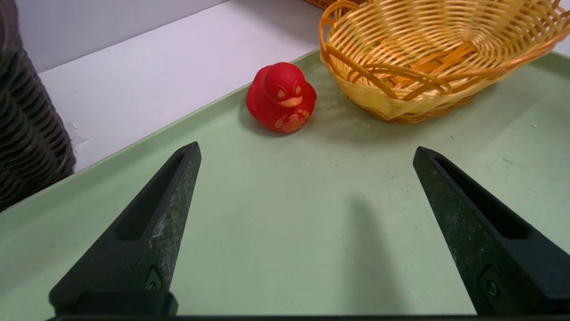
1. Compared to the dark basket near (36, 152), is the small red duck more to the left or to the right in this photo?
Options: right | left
right
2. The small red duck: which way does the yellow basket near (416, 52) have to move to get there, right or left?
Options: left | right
left
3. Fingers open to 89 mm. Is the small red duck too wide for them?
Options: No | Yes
No
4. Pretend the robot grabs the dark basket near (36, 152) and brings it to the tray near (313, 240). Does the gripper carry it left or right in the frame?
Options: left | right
right
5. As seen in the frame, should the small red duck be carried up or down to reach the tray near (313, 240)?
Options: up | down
down
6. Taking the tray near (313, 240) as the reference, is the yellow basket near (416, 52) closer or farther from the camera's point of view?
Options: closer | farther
farther
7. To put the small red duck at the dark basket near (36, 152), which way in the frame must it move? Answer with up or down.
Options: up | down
down
